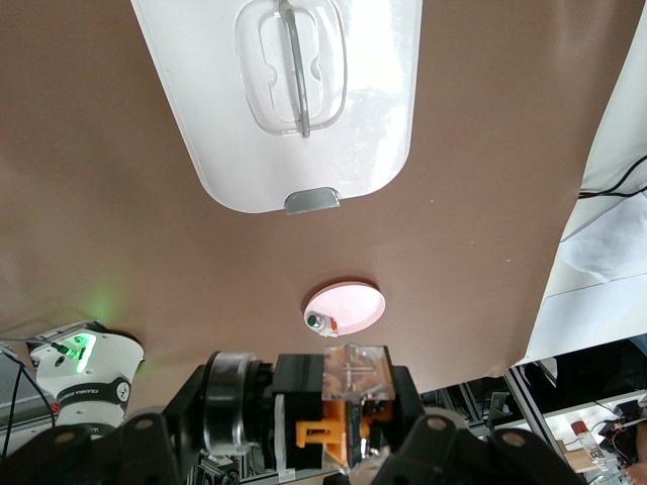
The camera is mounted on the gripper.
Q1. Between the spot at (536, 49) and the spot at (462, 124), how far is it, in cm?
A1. Just about 13.5cm.

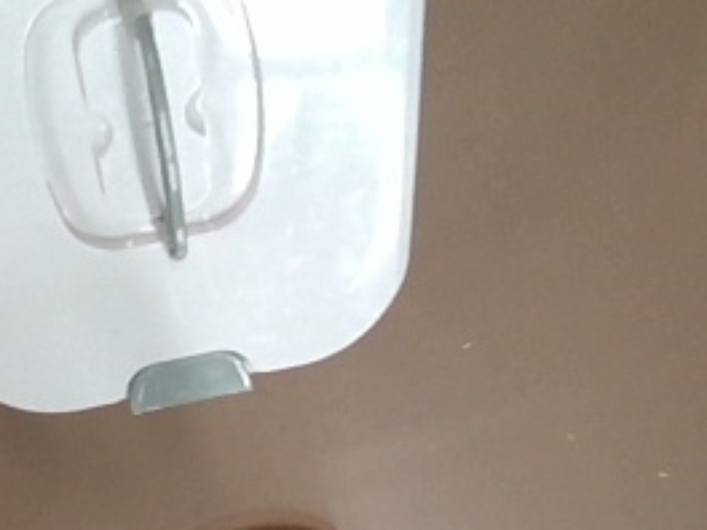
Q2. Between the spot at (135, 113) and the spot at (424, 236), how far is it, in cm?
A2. Just about 32.7cm.

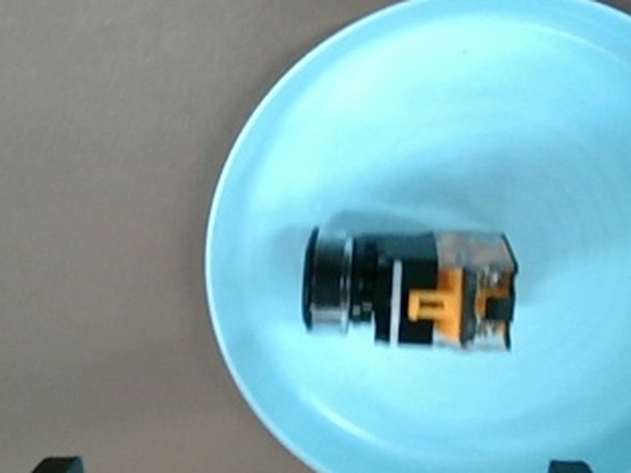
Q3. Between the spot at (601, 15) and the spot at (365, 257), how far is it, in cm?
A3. Just about 10.3cm.

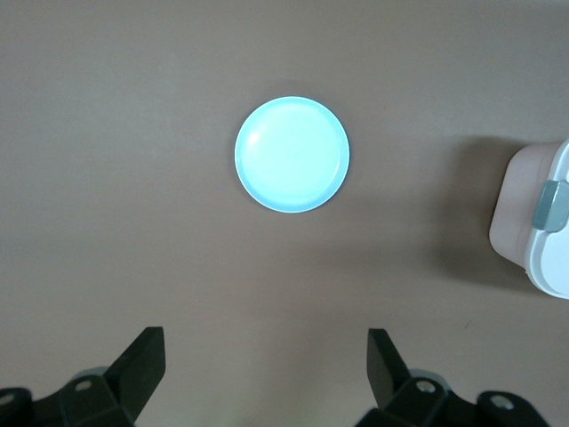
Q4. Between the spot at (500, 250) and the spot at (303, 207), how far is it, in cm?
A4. Just about 33.9cm.

